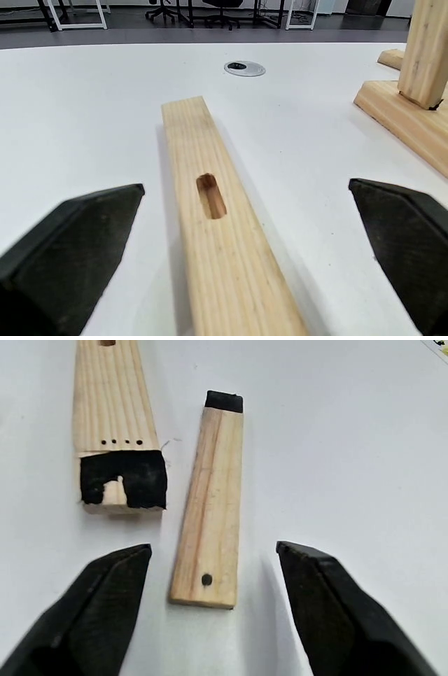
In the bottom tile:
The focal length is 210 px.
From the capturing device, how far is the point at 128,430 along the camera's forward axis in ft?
0.358

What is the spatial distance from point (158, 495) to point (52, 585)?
2.36 inches

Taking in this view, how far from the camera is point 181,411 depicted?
139mm

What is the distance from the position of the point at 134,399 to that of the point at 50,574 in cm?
9.9

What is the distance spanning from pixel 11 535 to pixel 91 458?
0.165 feet

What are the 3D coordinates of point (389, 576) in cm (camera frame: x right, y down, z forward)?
(9.1, 2.6, 11.4)

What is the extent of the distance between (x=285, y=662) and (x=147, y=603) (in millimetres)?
66

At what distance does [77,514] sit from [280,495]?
11.0 centimetres

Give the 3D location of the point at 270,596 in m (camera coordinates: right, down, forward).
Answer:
(0.025, 0.034, 0.103)

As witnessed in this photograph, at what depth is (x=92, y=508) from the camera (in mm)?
95

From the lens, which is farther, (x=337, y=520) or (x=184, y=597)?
(x=337, y=520)

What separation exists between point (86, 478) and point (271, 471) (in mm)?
99

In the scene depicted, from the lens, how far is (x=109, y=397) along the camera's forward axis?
11.7 centimetres

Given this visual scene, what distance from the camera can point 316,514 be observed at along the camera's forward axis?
0.124m

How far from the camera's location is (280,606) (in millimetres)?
102

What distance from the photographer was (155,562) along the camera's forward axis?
103 mm

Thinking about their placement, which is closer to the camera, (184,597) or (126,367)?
(184,597)

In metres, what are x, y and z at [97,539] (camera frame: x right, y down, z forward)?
(-0.059, 0.006, 0.103)

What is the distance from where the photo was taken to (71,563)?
97 mm

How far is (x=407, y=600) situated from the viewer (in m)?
0.110
